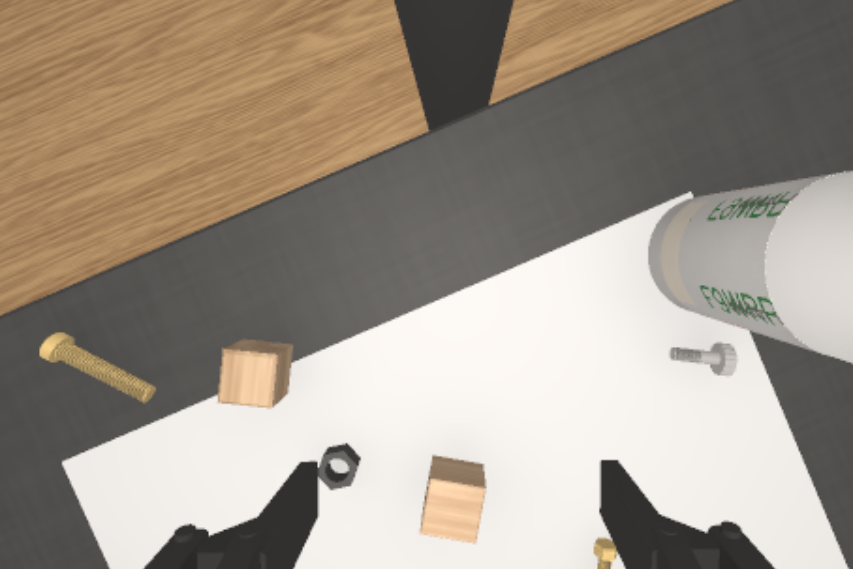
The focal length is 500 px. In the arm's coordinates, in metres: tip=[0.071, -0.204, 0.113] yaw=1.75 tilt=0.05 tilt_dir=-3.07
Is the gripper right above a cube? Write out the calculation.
Cube: pixel (453, 500)
Spot straight below the gripper: (459, 409)
Gap right in the picture ≈ -0.002 m
Gap up in the picture ≈ -0.029 m
Picture right, in the arm's axes = (cos(yaw), sin(yaw)) = (cos(1.75), sin(1.75)) = (-0.178, 0.984)
Picture up, in the arm's axes = (-sin(yaw), cos(yaw)) = (-0.984, -0.178)
Move = gap right × picture right + gap up × picture up = -0.002 × (-0.178, 0.984) + (-0.029) × (-0.984, -0.178) = (0.029, 0.003) m
Goal = tip + move = (0.071, -0.204) + (0.029, 0.003) = (0.100, -0.201) m
Distance to move = √(0.029² + 0.003²) = 0.029 m
Lined up (within 0.02 m)? 0.029 ≥ 0.02, so no
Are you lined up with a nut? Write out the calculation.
Nut: pixel (339, 477)
Spot straight below the gripper: (459, 409)
Gap right in the picture ≈ -0.054 m
Gap up in the picture ≈ -0.029 m
Picture right, in the arm's axes = (cos(yaw), sin(yaw)) = (cos(1.75), sin(1.75)) = (-0.178, 0.984)
Picture up, in the arm's axes = (-sin(yaw), cos(yaw)) = (-0.984, -0.178)
Move = gap right × picture right + gap up × picture up = -0.054 × (-0.178, 0.984) + (-0.029) × (-0.984, -0.178) = (0.038, -0.048) m
Goal = tip + move = (0.071, -0.204) + (0.038, -0.048) = (0.109, -0.252) m
Distance to move = √(0.038² + (-0.048)²) = 0.061 m
Lined up (within 0.02 m)? 0.061 ≥ 0.02, so no
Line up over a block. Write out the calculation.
Block: pixel (254, 372)
Spot straight below the gripper: (459, 409)
Gap right in the picture ≈ -0.085 m
Gap up in the picture ≈ 0.024 m
Picture right, in the arm's axes = (cos(yaw), sin(yaw)) = (cos(1.75), sin(1.75)) = (-0.178, 0.984)
Picture up, in the arm's axes = (-sin(yaw), cos(yaw)) = (-0.984, -0.178)
Move = gap right × picture right + gap up × picture up = -0.085 × (-0.178, 0.984) + 0.024 × (-0.984, -0.178) = (-0.008, -0.088) m
Goal = tip + move = (0.071, -0.204) + (-0.008, -0.088) = (0.063, -0.292) m
Distance to move = √((-0.008)² + (-0.088)²) = 0.088 m
Lined up before the move (within 0.02 m)? 0.088 ≥ 0.02, so no
